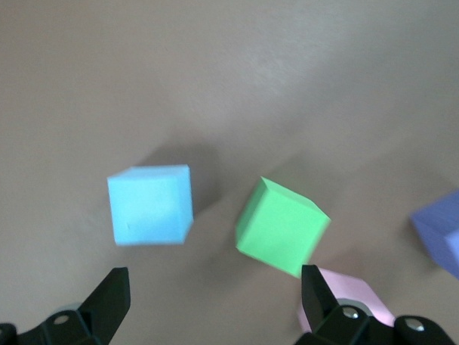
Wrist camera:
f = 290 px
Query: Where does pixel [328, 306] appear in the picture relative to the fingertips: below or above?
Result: In the picture, pixel [328, 306] is below the fingertips.
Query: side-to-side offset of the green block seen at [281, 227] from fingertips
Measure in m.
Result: Something like 0.052 meters to the right.
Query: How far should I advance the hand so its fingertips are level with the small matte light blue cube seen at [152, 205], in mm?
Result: 95 millimeters ahead.
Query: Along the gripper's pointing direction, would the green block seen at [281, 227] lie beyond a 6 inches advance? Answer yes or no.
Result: no
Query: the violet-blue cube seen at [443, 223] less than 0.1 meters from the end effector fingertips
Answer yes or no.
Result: no
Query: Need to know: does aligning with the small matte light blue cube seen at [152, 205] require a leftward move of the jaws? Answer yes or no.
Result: yes
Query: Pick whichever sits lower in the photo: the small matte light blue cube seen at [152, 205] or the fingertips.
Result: The fingertips are lower in the photo.
